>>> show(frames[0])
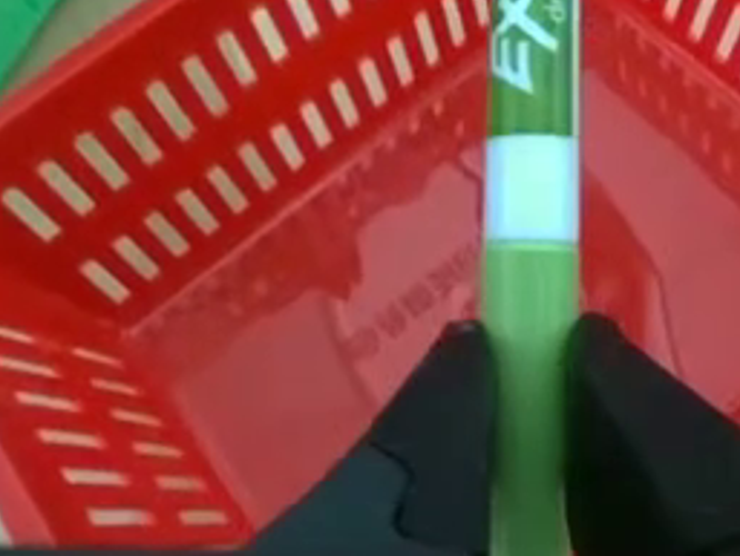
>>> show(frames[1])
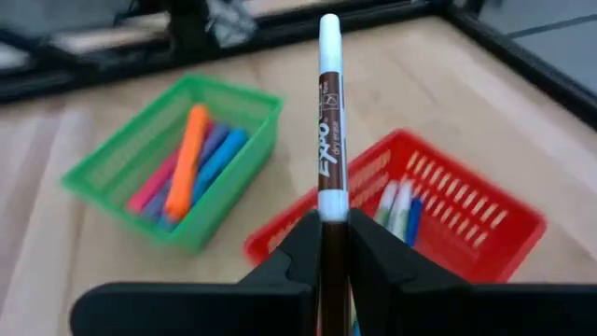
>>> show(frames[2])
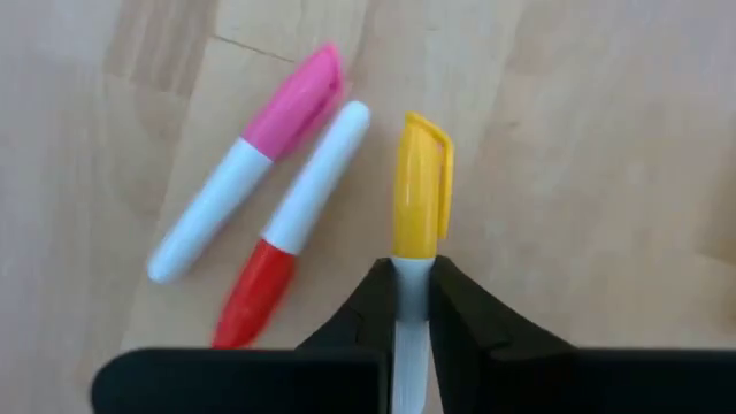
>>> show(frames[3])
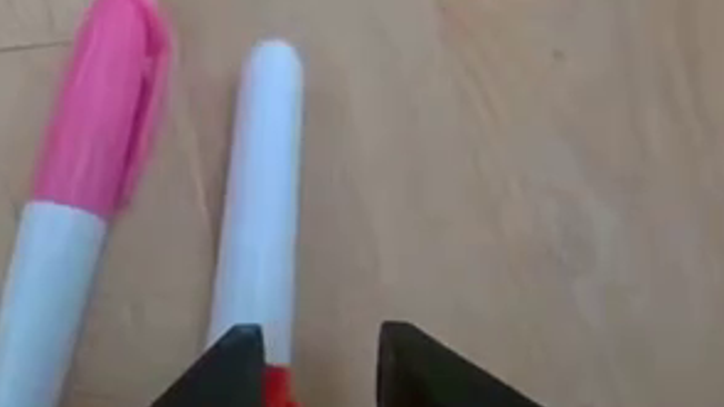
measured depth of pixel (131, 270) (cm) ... 11.6
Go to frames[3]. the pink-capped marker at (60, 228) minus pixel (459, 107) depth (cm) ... -3.1
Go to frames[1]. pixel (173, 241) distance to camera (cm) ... 19.2
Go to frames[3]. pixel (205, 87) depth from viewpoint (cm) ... 12.7
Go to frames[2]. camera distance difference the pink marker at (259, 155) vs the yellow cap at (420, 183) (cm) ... 2.3
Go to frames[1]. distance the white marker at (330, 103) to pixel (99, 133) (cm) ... 31.9
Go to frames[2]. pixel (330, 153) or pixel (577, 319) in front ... pixel (330, 153)
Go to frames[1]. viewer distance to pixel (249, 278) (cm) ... 6.1
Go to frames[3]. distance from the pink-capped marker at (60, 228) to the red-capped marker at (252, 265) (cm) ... 2.8
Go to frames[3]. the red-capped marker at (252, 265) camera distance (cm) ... 11.4
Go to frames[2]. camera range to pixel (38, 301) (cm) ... 11.6
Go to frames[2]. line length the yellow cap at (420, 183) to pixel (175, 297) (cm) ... 8.8
